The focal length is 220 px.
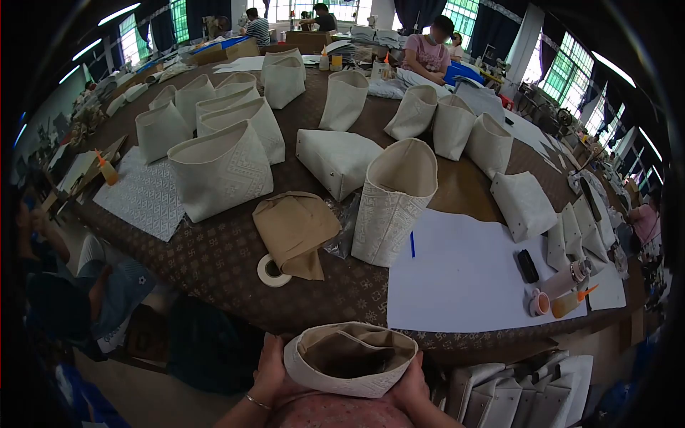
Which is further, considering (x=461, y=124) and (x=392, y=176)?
(x=461, y=124)

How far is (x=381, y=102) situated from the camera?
99.1 centimetres

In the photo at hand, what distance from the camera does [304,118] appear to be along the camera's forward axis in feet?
2.628

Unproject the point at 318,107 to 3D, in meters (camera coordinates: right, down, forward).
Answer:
(-0.114, -0.477, 0.860)

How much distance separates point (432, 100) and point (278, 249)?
798mm

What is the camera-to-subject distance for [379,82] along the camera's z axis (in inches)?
41.24

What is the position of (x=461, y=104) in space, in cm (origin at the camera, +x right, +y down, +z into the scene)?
(47.1, -46.0, 71.5)

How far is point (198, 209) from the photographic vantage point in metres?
0.449

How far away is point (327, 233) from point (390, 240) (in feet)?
0.414

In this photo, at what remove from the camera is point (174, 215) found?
482 mm

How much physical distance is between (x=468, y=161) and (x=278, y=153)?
693 millimetres

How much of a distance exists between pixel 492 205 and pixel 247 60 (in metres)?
1.954

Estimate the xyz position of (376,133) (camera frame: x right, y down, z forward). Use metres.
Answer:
(0.115, -0.316, 0.772)

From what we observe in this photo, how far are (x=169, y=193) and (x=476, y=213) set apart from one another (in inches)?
38.58

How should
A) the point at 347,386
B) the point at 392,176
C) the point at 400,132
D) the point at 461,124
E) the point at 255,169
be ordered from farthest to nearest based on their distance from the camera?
the point at 400,132, the point at 461,124, the point at 392,176, the point at 255,169, the point at 347,386

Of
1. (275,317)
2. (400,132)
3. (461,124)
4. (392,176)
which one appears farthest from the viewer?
(400,132)

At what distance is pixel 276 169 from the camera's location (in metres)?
0.633

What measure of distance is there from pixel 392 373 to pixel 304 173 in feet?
1.748

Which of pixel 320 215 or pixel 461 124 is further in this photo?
pixel 461 124

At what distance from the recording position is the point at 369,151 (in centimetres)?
56.5

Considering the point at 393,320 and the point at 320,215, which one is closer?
the point at 393,320

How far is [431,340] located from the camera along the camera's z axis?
38.9 centimetres

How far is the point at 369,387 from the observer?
32.2 cm
